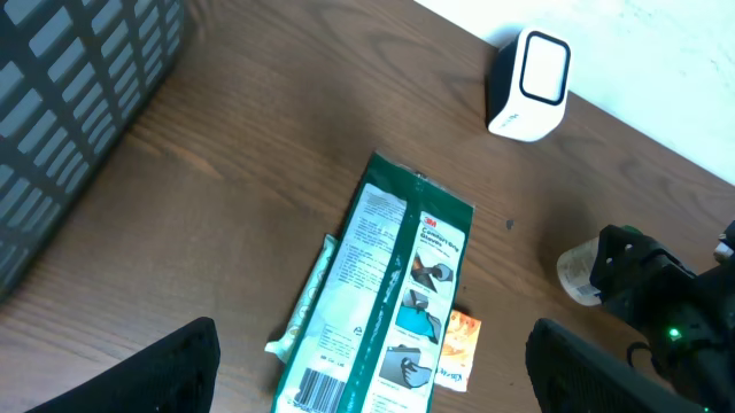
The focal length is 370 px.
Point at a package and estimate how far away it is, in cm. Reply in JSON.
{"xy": [361, 367], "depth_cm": 32.6}
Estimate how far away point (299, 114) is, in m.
0.419
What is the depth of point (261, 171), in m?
0.387
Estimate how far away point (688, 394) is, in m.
0.259
